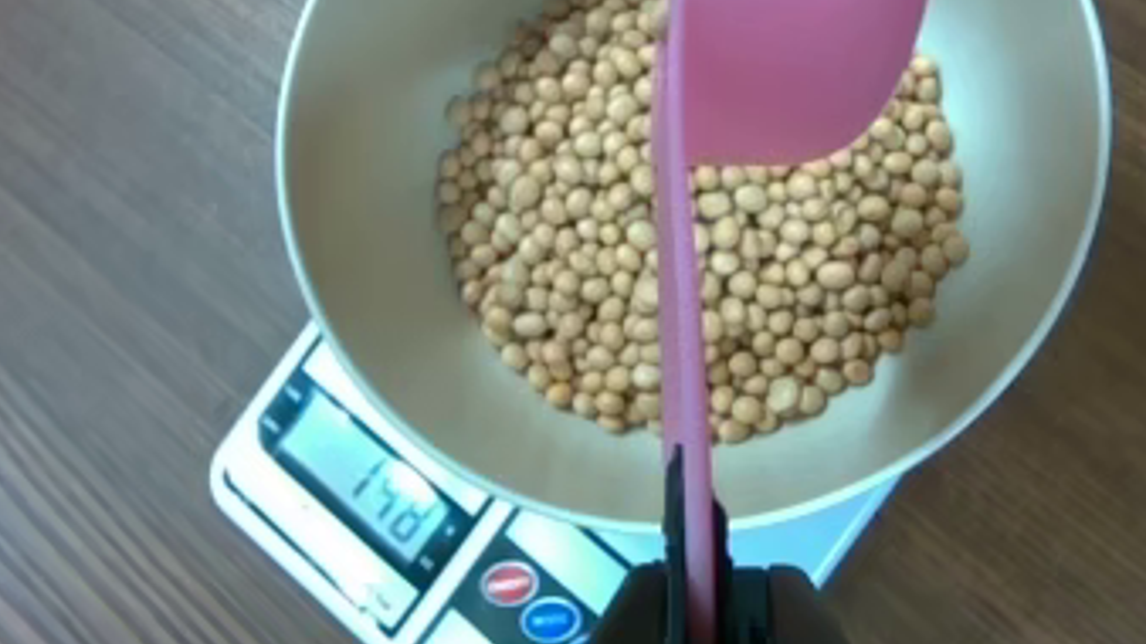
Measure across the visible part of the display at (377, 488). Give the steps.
Real size ≈ 5.0 cm
Edge pixels: (299, 413), (429, 538)
Size in the image = √((429 − 299)² + (538 − 413)²) = 180 px
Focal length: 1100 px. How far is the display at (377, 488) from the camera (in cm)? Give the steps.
Depth = focal length × real size / size in the image = 1100 × 5.0 / 180 = 30.6 cm
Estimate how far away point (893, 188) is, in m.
0.265
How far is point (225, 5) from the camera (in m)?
0.357
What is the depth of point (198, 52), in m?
0.354
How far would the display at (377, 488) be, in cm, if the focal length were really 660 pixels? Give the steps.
Depth = focal length × real size / size in the image = 660 × 5.0 / 180 = 18.3 cm
